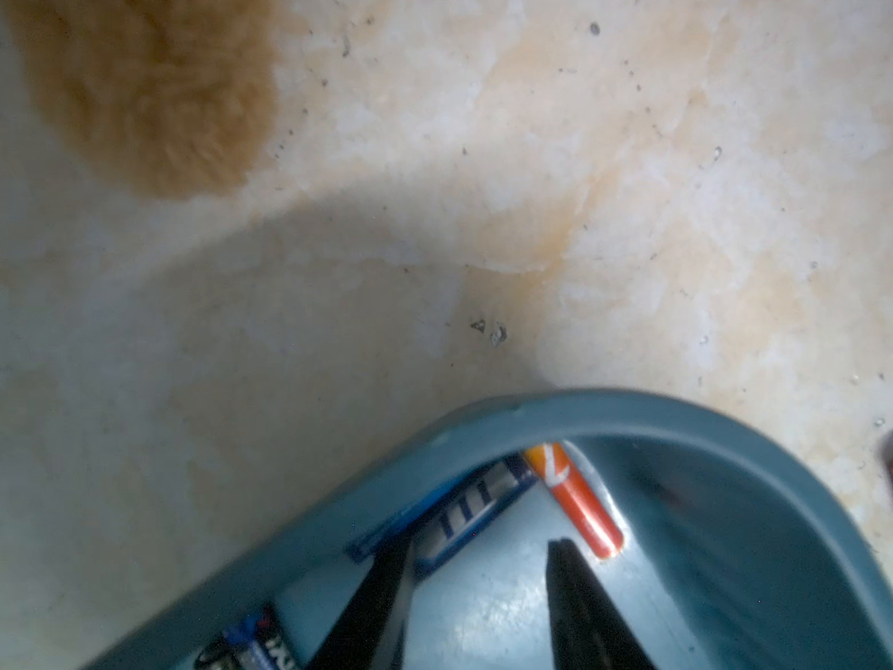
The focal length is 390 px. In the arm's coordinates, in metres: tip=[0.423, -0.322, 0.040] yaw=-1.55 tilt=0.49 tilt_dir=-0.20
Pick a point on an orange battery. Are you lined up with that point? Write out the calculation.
Orange battery: at (576, 503)
Spot straight below the gripper: (486, 533)
Error right in the picture ~ 0.026 m
Error up in the picture ~ 0.007 m
Picture right, in the arm's axes = (cos(yaw), sin(yaw)) = (cos(-1.55), sin(-1.55)) = (0.021, -1.000)
Picture up, in the arm's axes = (-sin(yaw), cos(yaw)) = (1.000, 0.021)
Move = error right * picture right + error up * picture up = 0.026 * (0.021, -1.000) + 0.007 * (1.000, 0.021) = (0.008, -0.026) m
New position = tip + move = (0.423, -0.322) + (0.008, -0.026) = (0.431, -0.348) m
Length of the move = sqrt(0.008**2 + (-0.026)**2) = 0.027 m
Lined up (within 0.02 m)? 0.027 >= 0.02, so no
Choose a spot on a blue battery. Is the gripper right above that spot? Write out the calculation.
Blue battery: at (479, 508)
Spot straight below the gripper: (486, 533)
Error right in the picture ~ -0.002 m
Error up in the picture ~ 0.008 m
Picture right, in the arm's axes = (cos(yaw), sin(yaw)) = (cos(-1.55), sin(-1.55)) = (0.021, -1.000)
Picture up, in the arm's axes = (-sin(yaw), cos(yaw)) = (1.000, 0.021)
Move = error right * picture right + error up * picture up = -0.002 * (0.021, -1.000) + 0.008 * (1.000, 0.021) = (0.008, 0.002) m
New position = tip + move = (0.423, -0.322) + (0.008, 0.002) = (0.431, -0.320) m
Length of the move = sqrt(0.008**2 + 0.002**2) = 0.008 m
Lined up (within 0.02 m)? 0.008 < 0.02, so yes
